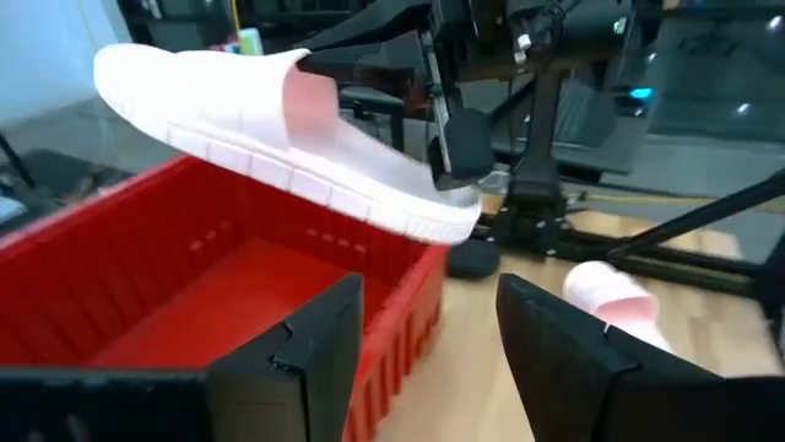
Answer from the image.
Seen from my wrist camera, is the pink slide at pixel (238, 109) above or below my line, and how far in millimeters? up: 41 millimeters
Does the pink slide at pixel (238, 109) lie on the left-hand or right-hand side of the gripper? left
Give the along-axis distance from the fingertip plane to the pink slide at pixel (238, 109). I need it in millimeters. around 117 millimeters
